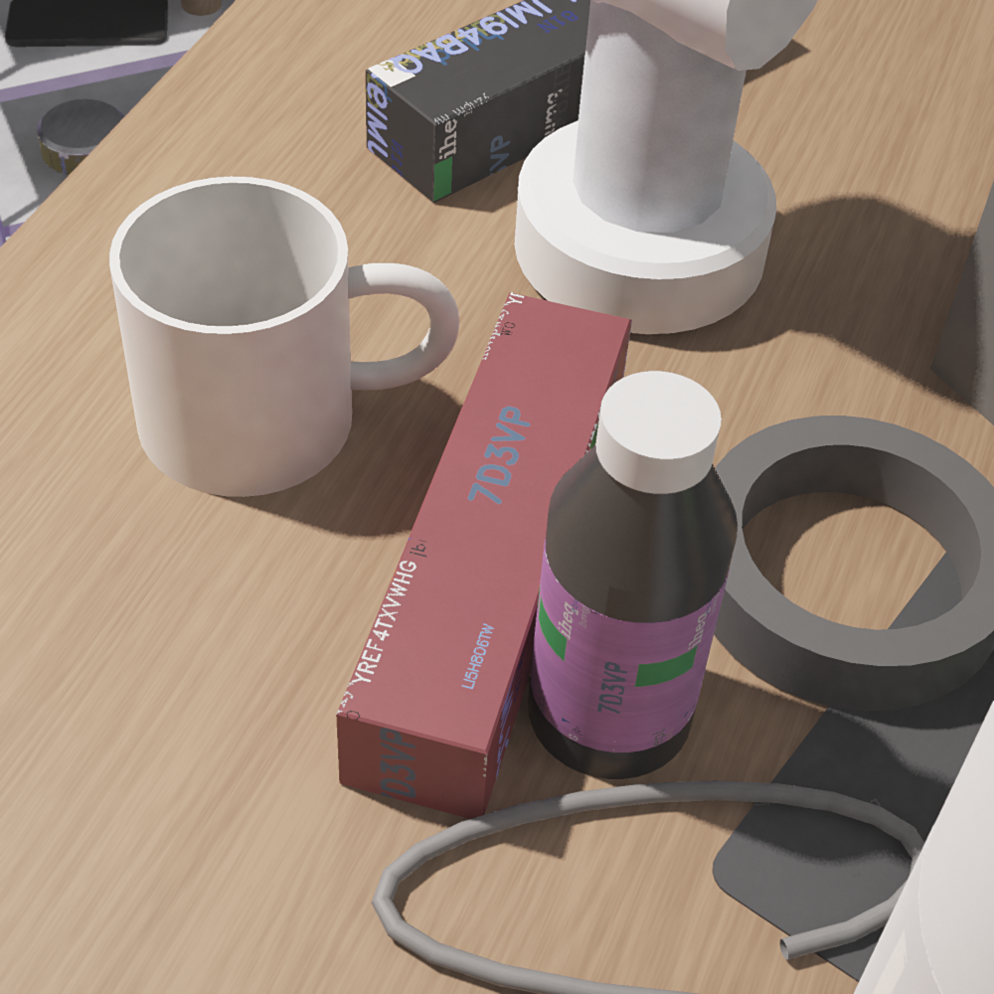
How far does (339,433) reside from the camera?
579 mm

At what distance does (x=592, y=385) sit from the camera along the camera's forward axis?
559mm

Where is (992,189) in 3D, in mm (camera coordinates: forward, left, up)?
(561, -164, 102)

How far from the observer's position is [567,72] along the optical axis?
2.223 ft

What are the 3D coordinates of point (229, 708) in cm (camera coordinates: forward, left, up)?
(51.5, 8.1, -6.4)

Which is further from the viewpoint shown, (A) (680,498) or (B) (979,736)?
(A) (680,498)

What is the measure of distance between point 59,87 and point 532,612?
1152mm

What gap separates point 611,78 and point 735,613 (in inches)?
7.43

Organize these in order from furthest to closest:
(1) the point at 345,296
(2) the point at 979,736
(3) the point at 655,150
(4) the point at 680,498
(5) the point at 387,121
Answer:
(5) the point at 387,121, (3) the point at 655,150, (1) the point at 345,296, (4) the point at 680,498, (2) the point at 979,736

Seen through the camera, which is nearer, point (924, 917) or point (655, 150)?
point (924, 917)

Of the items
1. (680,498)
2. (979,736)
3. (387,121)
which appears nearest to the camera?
(979,736)

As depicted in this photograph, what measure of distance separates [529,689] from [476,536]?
4.9 cm

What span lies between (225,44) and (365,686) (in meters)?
0.370

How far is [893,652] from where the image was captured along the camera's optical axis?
20.04 inches

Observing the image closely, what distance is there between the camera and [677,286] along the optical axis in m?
0.609

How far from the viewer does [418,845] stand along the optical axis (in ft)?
1.575

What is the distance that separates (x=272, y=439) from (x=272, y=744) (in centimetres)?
10.3

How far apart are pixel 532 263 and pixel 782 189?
12.4cm

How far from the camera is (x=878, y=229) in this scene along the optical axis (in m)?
0.677

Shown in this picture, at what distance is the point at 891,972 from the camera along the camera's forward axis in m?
0.326

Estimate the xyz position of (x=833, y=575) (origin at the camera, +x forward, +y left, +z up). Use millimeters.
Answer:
(560, -111, -26)

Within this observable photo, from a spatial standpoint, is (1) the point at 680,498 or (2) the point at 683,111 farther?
(2) the point at 683,111

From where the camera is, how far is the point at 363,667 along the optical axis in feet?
1.578
